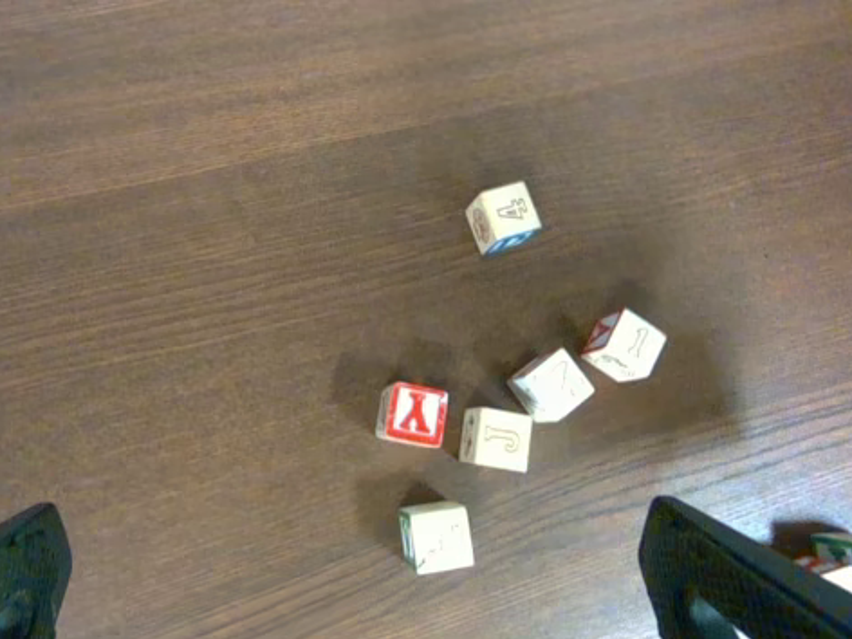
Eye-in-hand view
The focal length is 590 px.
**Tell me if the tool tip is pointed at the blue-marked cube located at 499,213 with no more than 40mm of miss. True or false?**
false

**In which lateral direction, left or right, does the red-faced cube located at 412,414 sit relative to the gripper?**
Confirmed: right.

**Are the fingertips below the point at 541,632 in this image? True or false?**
False.

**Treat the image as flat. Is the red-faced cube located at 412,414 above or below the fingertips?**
The red-faced cube located at 412,414 appears above the fingertips in the image.

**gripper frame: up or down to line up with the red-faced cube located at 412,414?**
Go down.

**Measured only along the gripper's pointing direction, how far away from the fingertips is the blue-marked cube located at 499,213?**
The blue-marked cube located at 499,213: 268mm.

